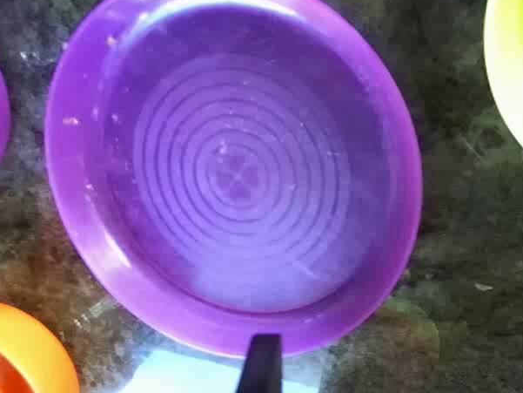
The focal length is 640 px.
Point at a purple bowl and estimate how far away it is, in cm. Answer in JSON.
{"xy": [232, 134], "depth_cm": 30.5}
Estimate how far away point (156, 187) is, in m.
0.33
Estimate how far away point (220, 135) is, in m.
0.31
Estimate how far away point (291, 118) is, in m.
0.29
